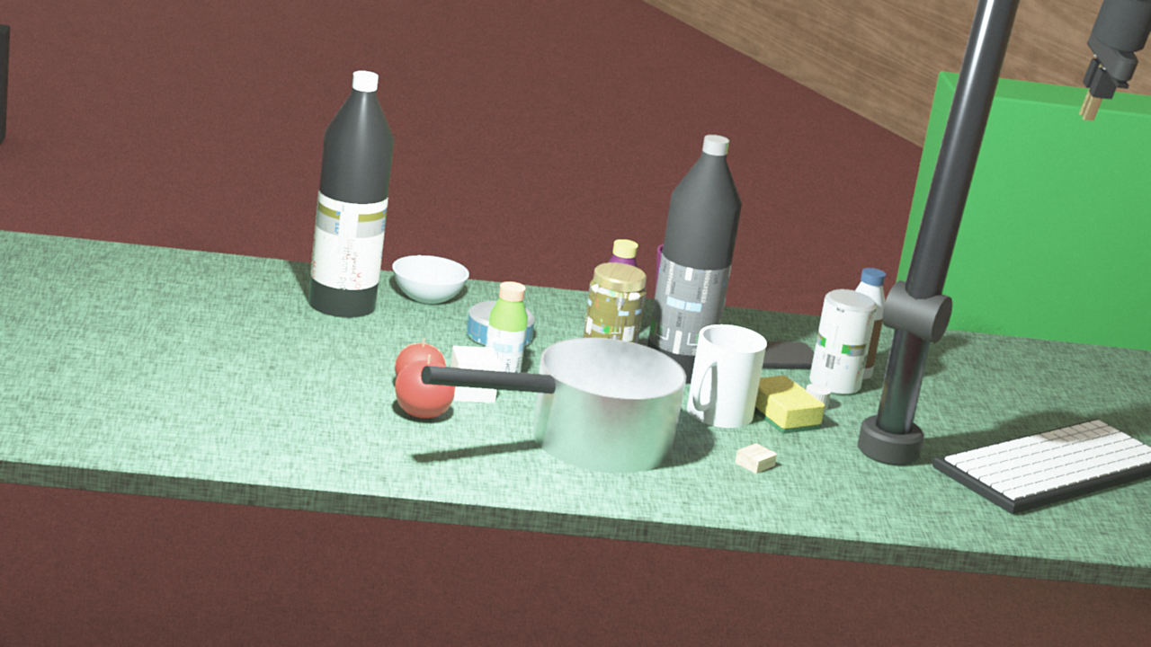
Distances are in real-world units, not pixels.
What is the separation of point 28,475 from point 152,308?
0.453 meters

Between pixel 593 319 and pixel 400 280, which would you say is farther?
pixel 400 280

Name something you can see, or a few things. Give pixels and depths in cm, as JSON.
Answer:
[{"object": "bottle", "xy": [508, 327], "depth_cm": 268.8}, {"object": "bowl", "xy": [430, 278], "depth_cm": 298.2}]

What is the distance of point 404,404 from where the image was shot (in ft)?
8.483

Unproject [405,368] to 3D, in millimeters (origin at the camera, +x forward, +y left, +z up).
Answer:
(2594, 198, -53)

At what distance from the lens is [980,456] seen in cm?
268.2

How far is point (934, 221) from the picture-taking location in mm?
2577

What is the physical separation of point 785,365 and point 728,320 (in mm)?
161

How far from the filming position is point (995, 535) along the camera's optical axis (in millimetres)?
2528

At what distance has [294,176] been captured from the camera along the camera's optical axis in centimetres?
520.7

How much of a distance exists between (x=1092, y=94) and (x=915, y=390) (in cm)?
54.8

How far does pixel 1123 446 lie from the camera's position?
9.082 feet

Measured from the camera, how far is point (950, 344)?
3052 mm

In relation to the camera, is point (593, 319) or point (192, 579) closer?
point (593, 319)

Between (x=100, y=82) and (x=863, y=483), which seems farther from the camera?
(x=100, y=82)

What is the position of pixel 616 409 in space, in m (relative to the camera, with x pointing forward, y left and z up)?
(2.509, -0.046, -0.097)

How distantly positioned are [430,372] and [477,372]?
6.2cm

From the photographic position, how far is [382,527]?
3681 mm
